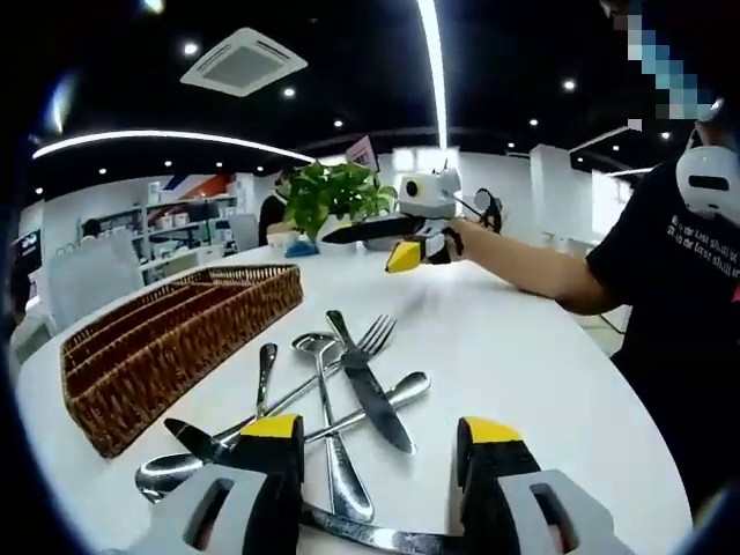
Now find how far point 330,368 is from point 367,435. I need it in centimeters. 7.6cm.
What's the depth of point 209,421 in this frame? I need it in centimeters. 13.2cm.
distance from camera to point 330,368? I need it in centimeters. 19.7cm.
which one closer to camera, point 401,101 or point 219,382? Point 219,382.
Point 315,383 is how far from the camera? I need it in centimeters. 18.4cm.
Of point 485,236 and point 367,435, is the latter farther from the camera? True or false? False.
